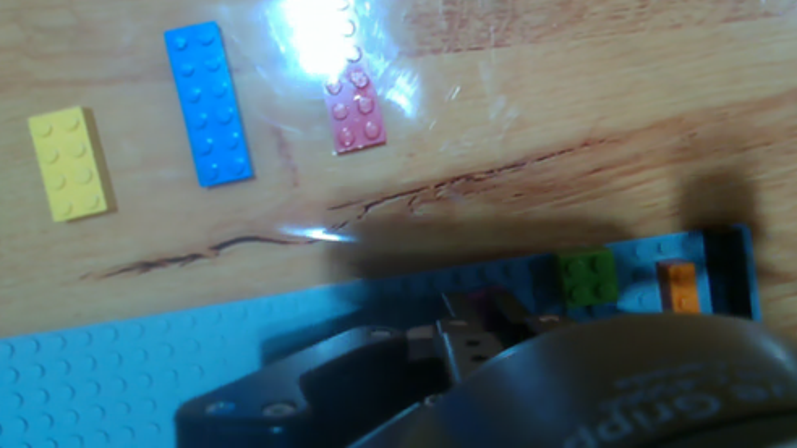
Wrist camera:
Which direction, left or right from the camera's perspective, does the yellow brick at column 68, row 151 travel if someone pushes it directly toward the blue brick at column 216, row 135?
A: left
B: right
Answer:
B: right
For a vector drawn from the blue brick at column 216, row 135 to the yellow brick at column 68, row 151 in image coordinates, does its horizontal component point left or right?
A: left
B: right
Answer:
A: left
